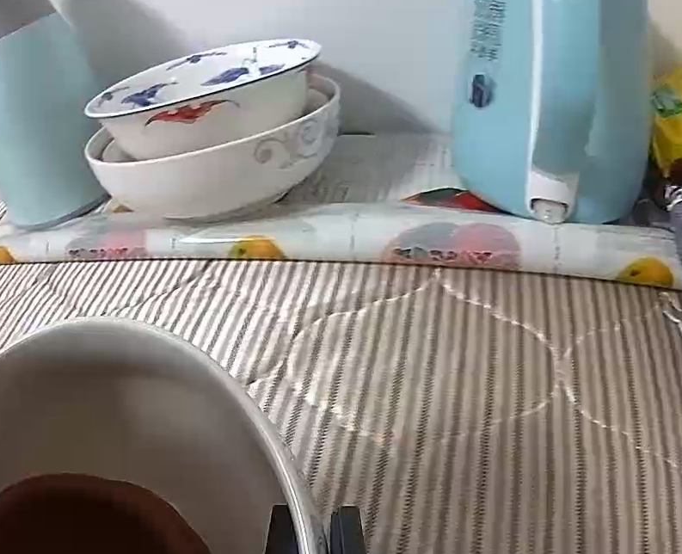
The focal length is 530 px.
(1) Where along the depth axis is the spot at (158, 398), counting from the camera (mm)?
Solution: roughly 127 millimeters
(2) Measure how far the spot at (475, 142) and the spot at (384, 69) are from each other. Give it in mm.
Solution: roughly 150 millimeters
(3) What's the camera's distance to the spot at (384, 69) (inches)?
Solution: roughly 17.6 inches
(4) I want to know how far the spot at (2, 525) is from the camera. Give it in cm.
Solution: roughly 10.0 centimeters
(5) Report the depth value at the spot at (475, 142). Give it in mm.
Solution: roughly 342 millimeters
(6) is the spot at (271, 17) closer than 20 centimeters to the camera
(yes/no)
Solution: no
